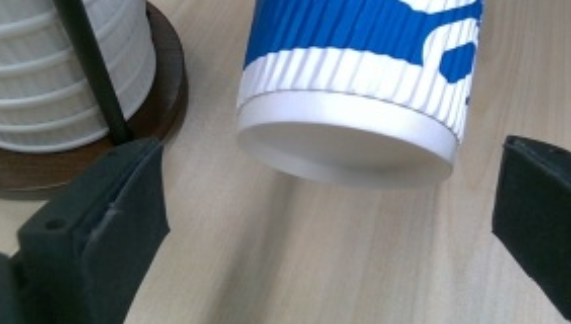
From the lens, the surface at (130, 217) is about 8.0 cm away.
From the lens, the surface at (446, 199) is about 18.9 cm away.
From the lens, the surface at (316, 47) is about 9.2 cm away.
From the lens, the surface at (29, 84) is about 12.6 cm away.
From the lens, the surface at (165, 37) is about 19.0 cm away.
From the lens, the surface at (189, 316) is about 15.2 cm away.
